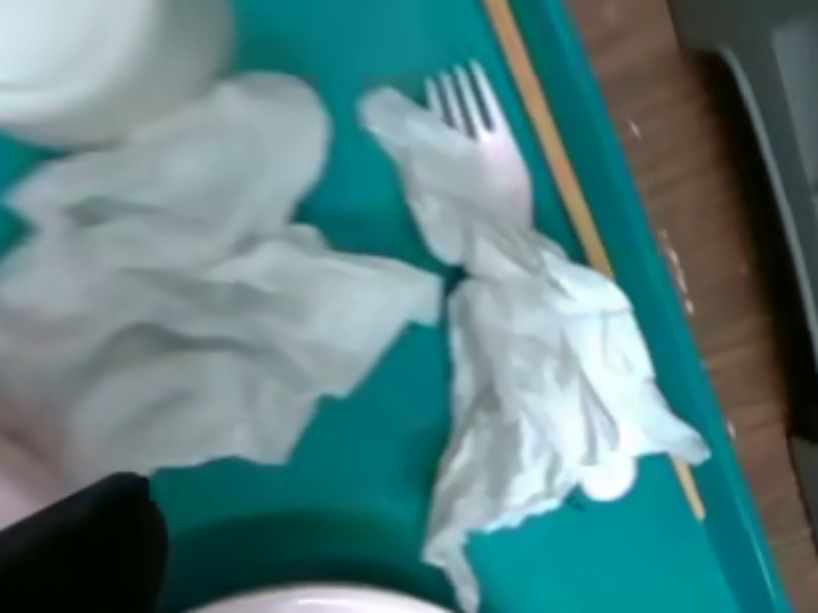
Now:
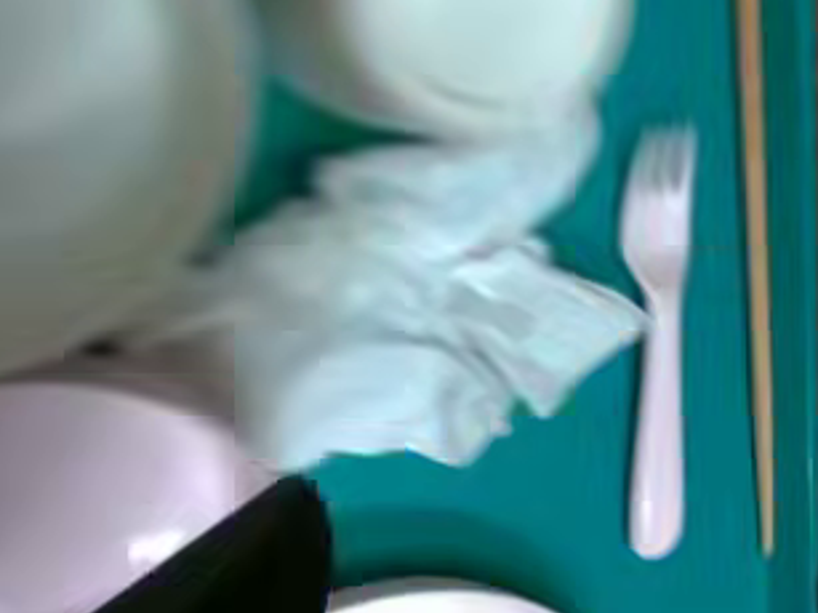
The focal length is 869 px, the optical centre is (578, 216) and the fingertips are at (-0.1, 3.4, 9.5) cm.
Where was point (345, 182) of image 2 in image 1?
[34, 202]
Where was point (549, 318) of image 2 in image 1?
[332, 300]
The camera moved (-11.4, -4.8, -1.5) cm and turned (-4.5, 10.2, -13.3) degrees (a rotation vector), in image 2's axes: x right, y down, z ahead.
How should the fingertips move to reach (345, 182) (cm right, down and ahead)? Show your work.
Match in image 1: (34, 202)
Lens distortion: small
With the camera's turn undone = (34, 202) rotated by (4.5, -10.2, 13.3) degrees = (-188, -37)
Shift in x = -188 − 345 = -533 px
Pixels from centre = -188 − 578 = -766 px
Depth = (focal length × move right − pixels from centre × move ahead) / shift = (869 × (-11.4) − (-766) × (-1.5)) / (-533) = (-9906.6 − 1149) / (-533) = -11055.6 / (-533) = 20.7 cm
Right of the camera = (x − centre x) × depth / focal length = (345 − 578) × 20.7 / 869 = -5.6 cm
Down from the camera = (y − centre y) × depth / focal length = (182 − 216) × 20.7 / 869 = -0.8 cm
From the fingertips = (right, down, depth) − fingertips = (-5.6, -0.8, 20.7) − (-0.1, 3.4, 9.5) = (-5.5, -4.2, 11.2) cm
Would the fingertips close on that exact spot? no
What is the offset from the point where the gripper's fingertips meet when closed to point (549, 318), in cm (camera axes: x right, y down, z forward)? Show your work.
Match in image 1: (332, 300)
Lens distortion: small
With the camera's turn undone = (332, 300) rotated by (4.5, -10.2, 13.3) degrees = (150, 154)
Shift in x = 150 − 549 = -399 px
Pixels from centre = 150 − 578 = -428 px
Depth = (focal length × move right − pixels from centre × move ahead) / shift = (869 × (-11.4) − (-428) × (-1.5)) / (-399) = (-9906.6 − 642) / (-399) = -10548.6 / (-399) = 26.4 cm
Right of the camera = (x − centre x) × depth / focal length = (549 − 578) × 26.4 / 869 = -0.9 cm
Down from the camera = (y − centre y) × depth / focal length = (318 − 216) × 26.4 / 869 = 3.1 cm
From the fingertips = (right, down, depth) − fingertips = (-0.9, 3.1, 26.4) − (-0.1, 3.4, 9.5) = (-0.8, -0.3, 16.9) cm
Would the fingertips close on that exact spot? no
